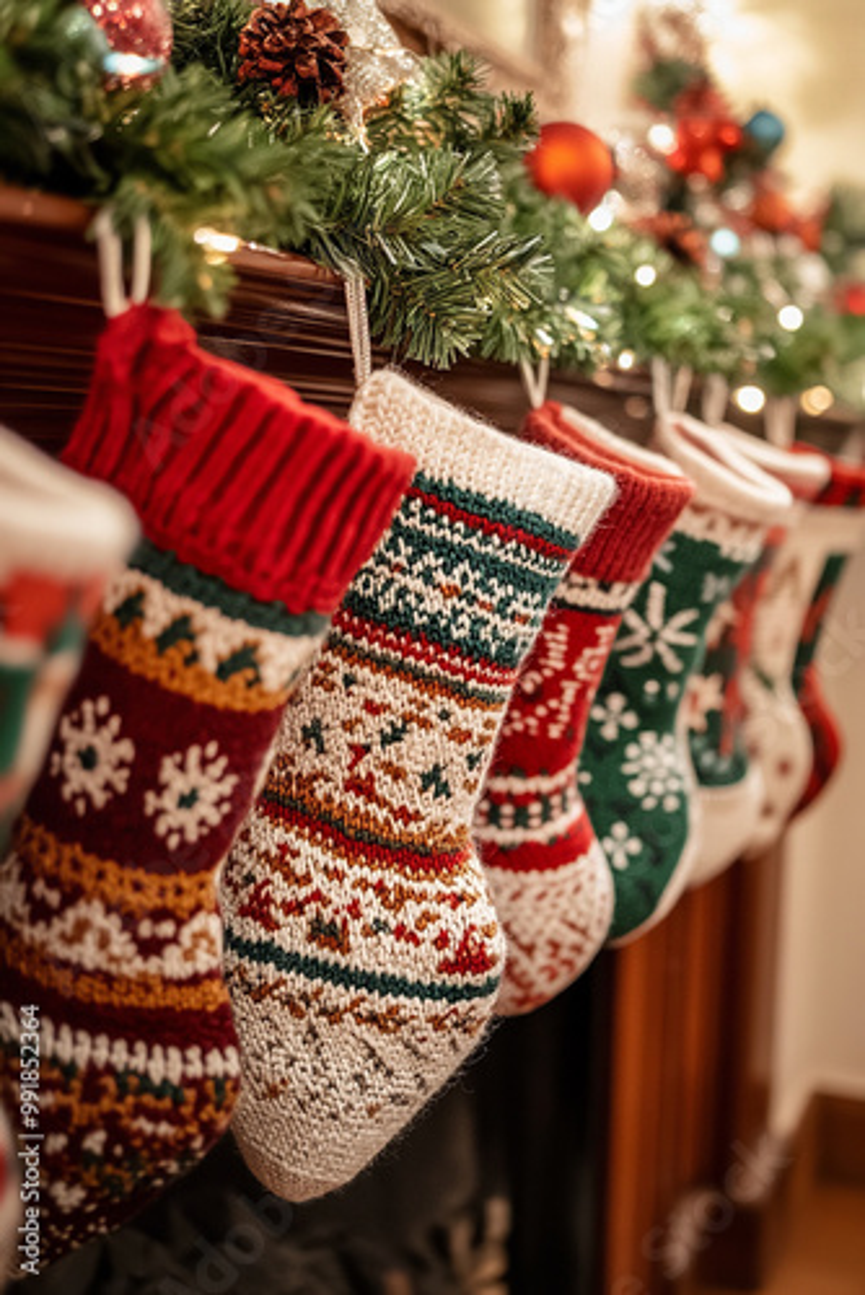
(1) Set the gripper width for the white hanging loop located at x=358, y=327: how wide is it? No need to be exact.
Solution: 1 centimeter
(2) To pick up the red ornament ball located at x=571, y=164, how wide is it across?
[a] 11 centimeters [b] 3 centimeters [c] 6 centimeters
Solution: c
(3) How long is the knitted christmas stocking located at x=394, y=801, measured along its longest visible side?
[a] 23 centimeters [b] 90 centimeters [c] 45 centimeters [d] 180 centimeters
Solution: c
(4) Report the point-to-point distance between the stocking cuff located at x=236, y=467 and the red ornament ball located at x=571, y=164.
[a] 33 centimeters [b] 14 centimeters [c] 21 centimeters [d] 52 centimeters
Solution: d
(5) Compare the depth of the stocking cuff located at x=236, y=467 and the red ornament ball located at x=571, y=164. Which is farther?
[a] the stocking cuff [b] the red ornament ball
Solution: b
